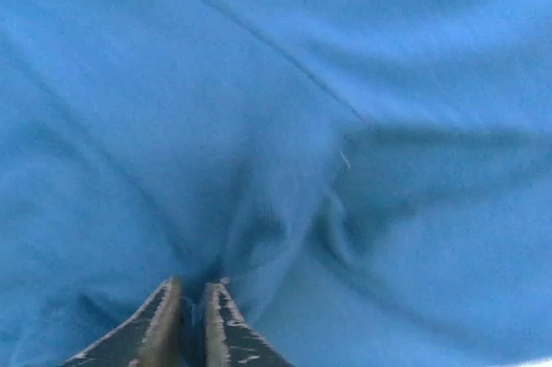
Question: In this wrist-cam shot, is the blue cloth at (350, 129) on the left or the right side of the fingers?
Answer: right

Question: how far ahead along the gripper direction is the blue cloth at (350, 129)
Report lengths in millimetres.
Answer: 87 mm

